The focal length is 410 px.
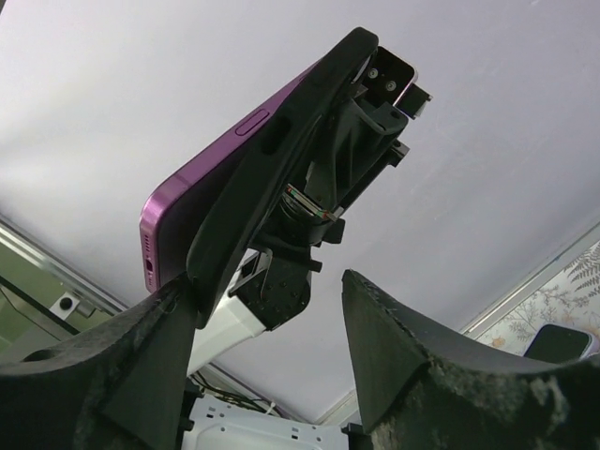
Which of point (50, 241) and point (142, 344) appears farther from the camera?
point (50, 241)

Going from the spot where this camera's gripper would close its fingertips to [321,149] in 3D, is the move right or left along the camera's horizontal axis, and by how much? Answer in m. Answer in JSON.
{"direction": "right", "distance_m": 0.022}

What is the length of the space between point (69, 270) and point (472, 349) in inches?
33.22

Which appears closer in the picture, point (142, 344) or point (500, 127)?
point (142, 344)

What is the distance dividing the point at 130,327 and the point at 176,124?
632 millimetres

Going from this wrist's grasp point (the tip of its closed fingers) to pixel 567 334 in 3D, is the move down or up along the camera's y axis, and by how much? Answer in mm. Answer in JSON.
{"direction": "down", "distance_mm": 116}

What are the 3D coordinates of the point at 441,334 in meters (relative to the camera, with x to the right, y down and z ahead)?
(0.030, 0.023, 0.089)

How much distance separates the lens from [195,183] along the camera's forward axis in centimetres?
12.4

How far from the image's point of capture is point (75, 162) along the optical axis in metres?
0.698

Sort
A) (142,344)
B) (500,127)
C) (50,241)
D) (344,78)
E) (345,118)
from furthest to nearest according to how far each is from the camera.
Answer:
(50,241) → (500,127) → (345,118) → (344,78) → (142,344)

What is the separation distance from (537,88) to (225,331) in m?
0.572

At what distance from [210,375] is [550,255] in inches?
26.19

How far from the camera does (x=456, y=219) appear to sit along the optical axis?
0.703 metres

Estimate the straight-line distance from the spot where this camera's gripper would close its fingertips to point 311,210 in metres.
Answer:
0.130

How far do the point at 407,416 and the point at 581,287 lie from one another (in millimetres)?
605

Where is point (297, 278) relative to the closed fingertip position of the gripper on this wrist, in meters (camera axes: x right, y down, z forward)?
(0.008, 0.029, 0.221)

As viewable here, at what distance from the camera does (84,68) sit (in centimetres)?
64.1

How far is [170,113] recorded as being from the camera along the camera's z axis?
2.166ft

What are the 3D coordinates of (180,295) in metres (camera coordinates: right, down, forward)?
(-0.035, 0.021, 0.116)

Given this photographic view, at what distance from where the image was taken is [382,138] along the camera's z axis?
27.7 centimetres

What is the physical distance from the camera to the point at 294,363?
0.832 metres

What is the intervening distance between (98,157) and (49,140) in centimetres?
9.4

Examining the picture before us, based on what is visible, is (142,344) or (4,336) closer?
(142,344)

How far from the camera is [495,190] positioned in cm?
68.1

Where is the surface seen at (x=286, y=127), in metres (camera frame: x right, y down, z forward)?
(-0.005, -0.035, 0.147)

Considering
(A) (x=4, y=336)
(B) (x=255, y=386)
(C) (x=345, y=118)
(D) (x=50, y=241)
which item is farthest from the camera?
(A) (x=4, y=336)

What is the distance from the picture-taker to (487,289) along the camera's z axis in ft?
2.443
